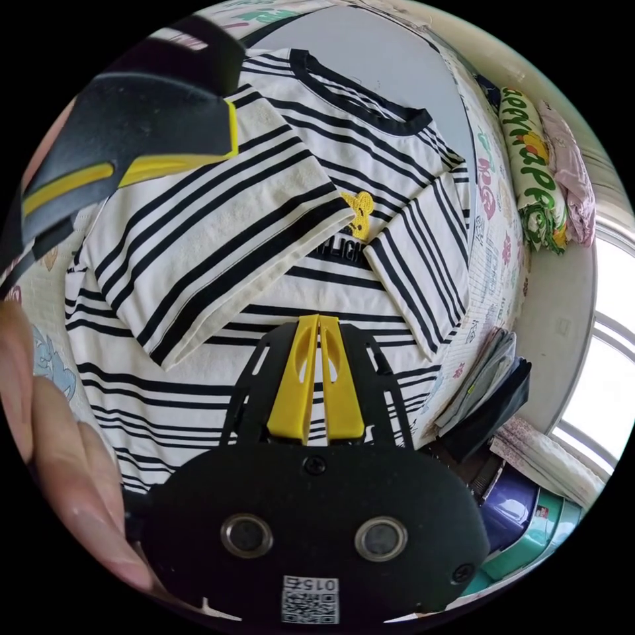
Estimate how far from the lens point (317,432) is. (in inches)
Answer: 12.1 in
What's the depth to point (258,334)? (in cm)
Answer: 20.2 cm
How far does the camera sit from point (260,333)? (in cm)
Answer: 20.3 cm
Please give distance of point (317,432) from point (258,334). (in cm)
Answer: 22.3 cm
